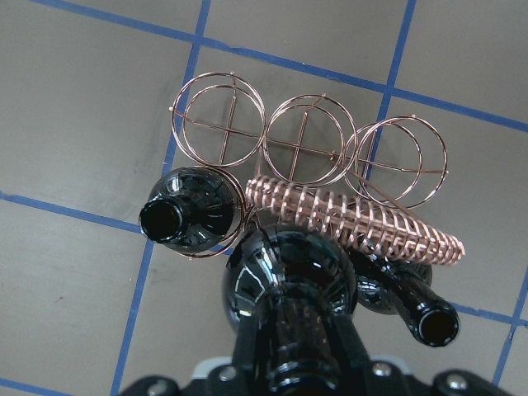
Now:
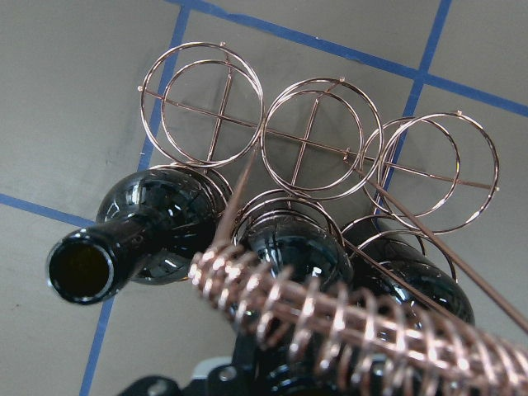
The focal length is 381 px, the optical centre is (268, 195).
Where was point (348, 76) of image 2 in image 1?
[330, 92]
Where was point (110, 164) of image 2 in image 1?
[138, 173]
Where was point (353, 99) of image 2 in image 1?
[334, 110]
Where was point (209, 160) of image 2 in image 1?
[221, 164]
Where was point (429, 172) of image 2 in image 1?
[400, 167]
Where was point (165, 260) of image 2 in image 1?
[198, 232]
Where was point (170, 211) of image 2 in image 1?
[204, 194]
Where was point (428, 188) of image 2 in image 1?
[400, 179]
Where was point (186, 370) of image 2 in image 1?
[207, 346]
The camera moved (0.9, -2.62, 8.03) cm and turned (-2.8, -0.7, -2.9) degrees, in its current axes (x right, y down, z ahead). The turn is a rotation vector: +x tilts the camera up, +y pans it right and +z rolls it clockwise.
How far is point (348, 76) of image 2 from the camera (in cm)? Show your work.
Match in image 1: (330, 92)
Lens distortion: small
With the camera's turn undone = (330, 92) rotated by (2.8, 0.7, 2.9) degrees = (341, 75)
Shift in x = 341 - 348 = -7 px, too small to triangulate
Depth ≈ 37.2 cm
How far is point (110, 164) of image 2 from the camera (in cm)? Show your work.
Match in image 1: (138, 173)
Lens distortion: small
With the camera's turn undone = (138, 173) rotated by (2.8, 0.7, 2.9) degrees = (144, 148)
Shift in x = 144 - 110 = 34 px
Pixels from centre = 144 - 268 = -124 px
Depth = (focal length * move right - pixels from centre * move ahead) / shift = (381 * 0.9 - (-124) * 8.03) / 34 = (342.9 - (-995.72)) / 34 = 1338.62 / 34 = 39.4 cm
